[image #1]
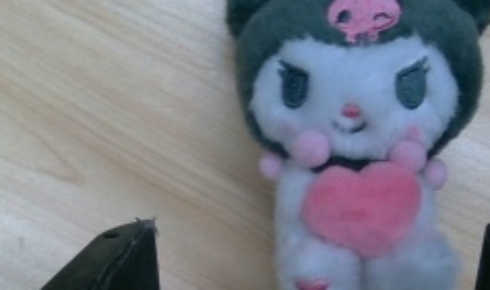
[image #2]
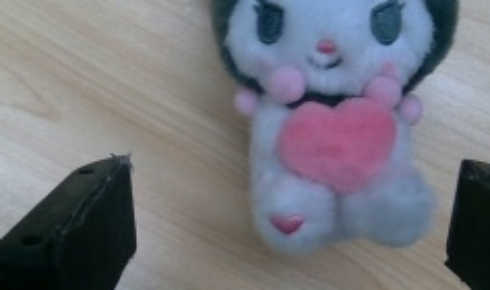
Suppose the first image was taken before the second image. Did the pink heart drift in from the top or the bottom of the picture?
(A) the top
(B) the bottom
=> (B)
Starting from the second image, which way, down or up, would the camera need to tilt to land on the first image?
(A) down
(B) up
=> (B)
